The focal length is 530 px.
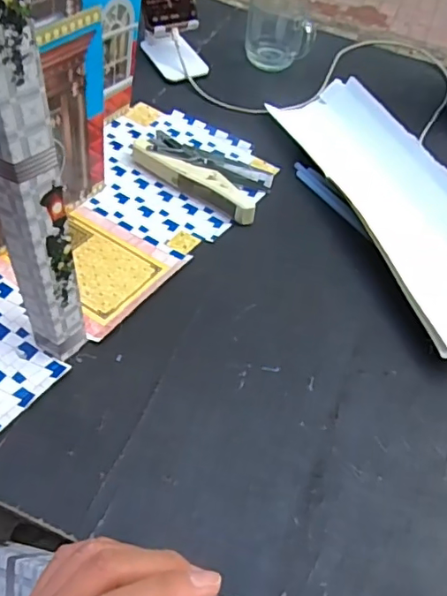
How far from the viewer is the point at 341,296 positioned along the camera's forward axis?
50.8cm

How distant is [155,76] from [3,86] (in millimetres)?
499

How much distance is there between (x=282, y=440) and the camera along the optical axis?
0.410 metres

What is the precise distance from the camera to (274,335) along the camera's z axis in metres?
0.478

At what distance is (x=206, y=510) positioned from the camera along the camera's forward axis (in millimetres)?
371

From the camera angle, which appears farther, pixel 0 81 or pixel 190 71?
pixel 190 71

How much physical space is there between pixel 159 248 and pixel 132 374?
154mm

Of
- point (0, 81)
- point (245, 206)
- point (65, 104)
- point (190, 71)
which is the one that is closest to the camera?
point (0, 81)

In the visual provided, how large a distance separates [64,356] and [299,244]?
10.27 inches

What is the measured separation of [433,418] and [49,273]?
0.321 metres

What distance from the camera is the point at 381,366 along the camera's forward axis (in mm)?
462

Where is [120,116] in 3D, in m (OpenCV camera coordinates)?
(-0.129, -0.226, 0.681)

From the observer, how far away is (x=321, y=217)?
1.908 ft

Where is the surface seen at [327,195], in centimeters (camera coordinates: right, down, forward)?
(11.6, -11.4, 60.5)

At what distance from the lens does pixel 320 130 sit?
667 mm

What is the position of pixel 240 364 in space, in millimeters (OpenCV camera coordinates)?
(15, 58, 457)

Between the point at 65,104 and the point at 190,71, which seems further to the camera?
the point at 190,71

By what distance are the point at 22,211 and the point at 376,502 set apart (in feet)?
1.042

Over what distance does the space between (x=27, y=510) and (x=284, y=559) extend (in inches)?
7.17

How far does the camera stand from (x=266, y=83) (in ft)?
2.490

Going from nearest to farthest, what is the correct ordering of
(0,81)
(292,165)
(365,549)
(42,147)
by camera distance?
(0,81) → (42,147) → (365,549) → (292,165)

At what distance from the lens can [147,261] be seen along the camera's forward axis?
0.528m

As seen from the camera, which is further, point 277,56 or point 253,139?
point 277,56
